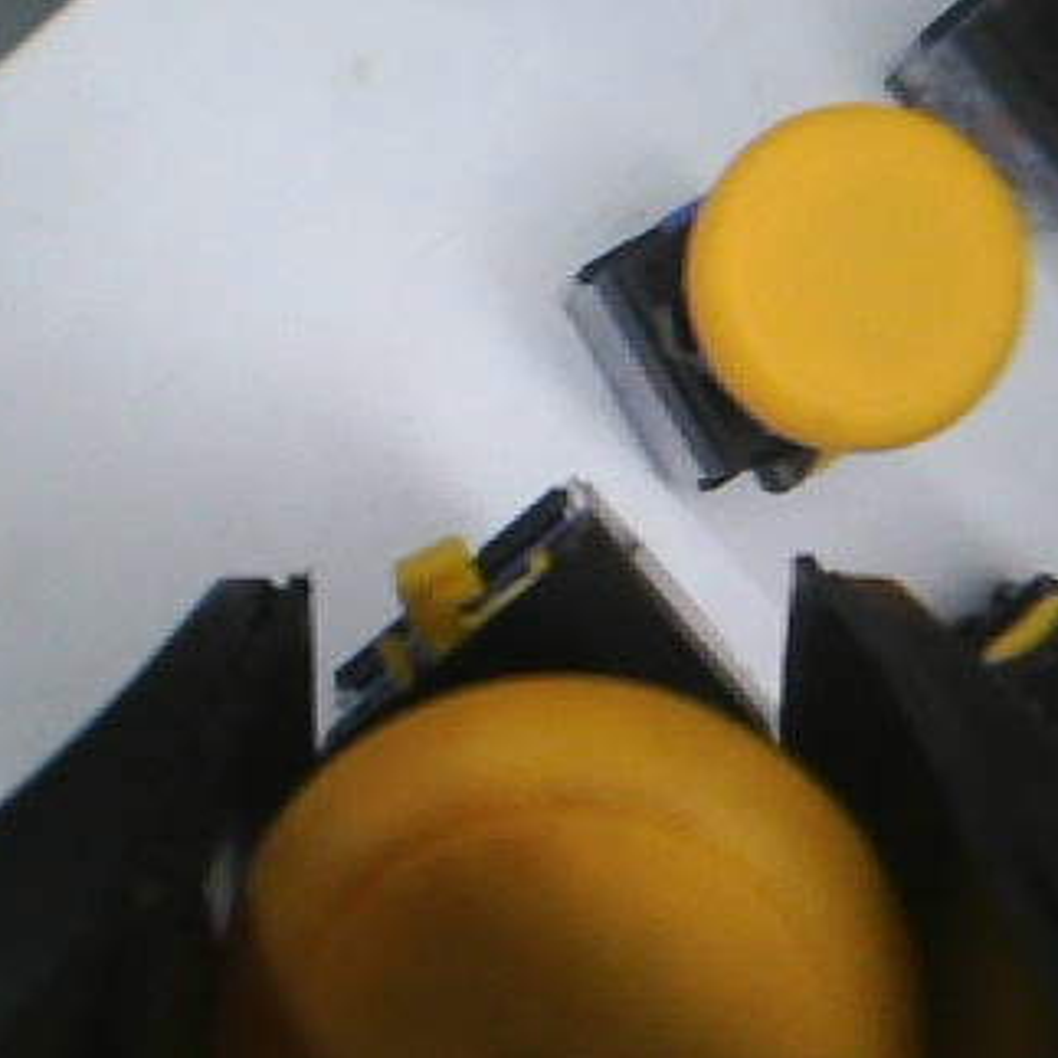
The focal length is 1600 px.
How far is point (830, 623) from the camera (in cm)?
11.9
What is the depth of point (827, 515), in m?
0.249
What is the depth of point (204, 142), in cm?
23.9
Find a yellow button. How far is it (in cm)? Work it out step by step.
Position in the image: (856, 250)
Endpoints: (736, 399), (982, 154)
Apparent size = √((982 − 736)² + (399 − 154)²) = 347 px
Real size ≈ 3.9 cm
Distance = focal length × real size ÷ apparent size = 1600 × 3.9 ÷ 347 = 18.0 cm
